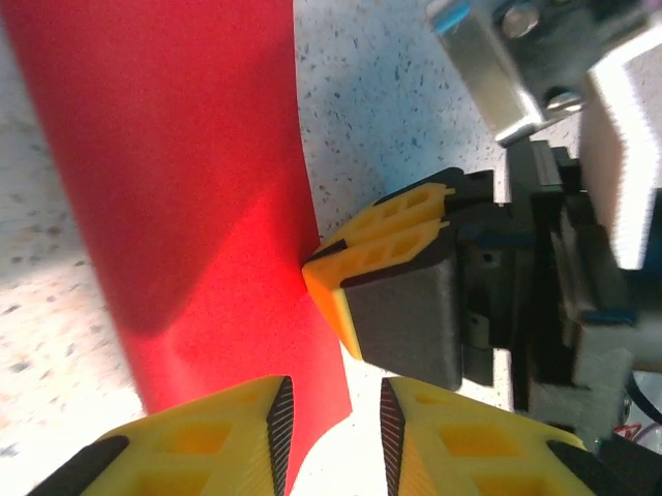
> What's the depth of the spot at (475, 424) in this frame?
6.8 cm.
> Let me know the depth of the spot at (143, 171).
12.2 cm.
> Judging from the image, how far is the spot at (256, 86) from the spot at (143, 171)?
4.9 cm.
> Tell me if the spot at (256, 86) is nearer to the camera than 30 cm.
Yes.
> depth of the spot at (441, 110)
19.9 cm.
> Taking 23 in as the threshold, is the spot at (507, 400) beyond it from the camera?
No.
